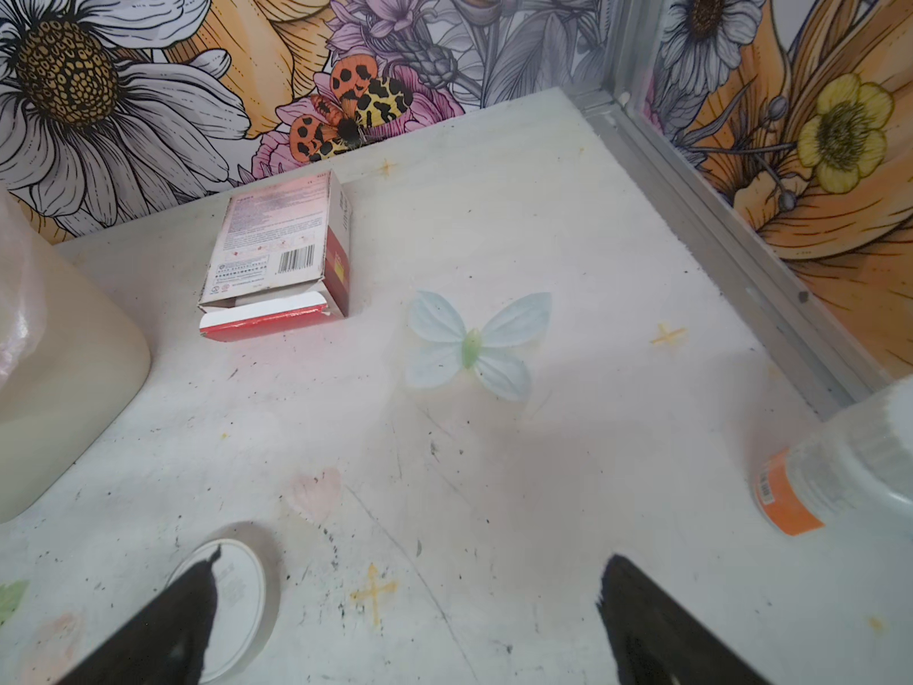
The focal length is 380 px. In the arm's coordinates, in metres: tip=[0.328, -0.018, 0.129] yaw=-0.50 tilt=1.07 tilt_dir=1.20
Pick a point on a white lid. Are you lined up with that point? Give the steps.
White lid: pixel (238, 599)
Spot straight below the gripper: (460, 606)
Gap right in the image ≈ -0.119 m
Gap up in the image ≈ 0.002 m
Image right, in the arm's axes = (cos(yaw), sin(yaw)) = (cos(-0.50), sin(-0.50)) = (0.878, -0.479)
Image up, in the arm's axes = (-sin(yaw), cos(yaw)) = (0.479, 0.878)
Move = gap right × image right + gap up × image up = -0.119 × (0.878, -0.479) + 0.002 × (0.479, 0.878) = (-0.104, 0.059) m
Goal = tip + move = (0.328, -0.018) + (-0.104, 0.059) = (0.224, 0.041) m
Length of the move = √((-0.104)² + 0.059²) = 0.120 m
Lined up (within 0.02 m)? 0.120 ≥ 0.02, so no
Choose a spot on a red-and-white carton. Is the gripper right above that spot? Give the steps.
Red-and-white carton: pixel (277, 255)
Spot straight below the gripper: (460, 606)
Gap right in the image ≈ -0.127 m
Gap up in the image ≈ 0.221 m
Image right, in the arm's axes = (cos(yaw), sin(yaw)) = (cos(-0.50), sin(-0.50)) = (0.878, -0.479)
Image up, in the arm's axes = (-sin(yaw), cos(yaw)) = (0.479, 0.878)
Move = gap right × image right + gap up × image up = -0.127 × (0.878, -0.479) + 0.221 × (0.479, 0.878) = (-0.006, 0.255) m
Goal = tip + move = (0.328, -0.018) + (-0.006, 0.255) = (0.322, 0.237) m
Length of the move = √((-0.006)² + 0.255²) = 0.255 m
Lined up (within 0.02 m)? 0.255 ≥ 0.02, so no
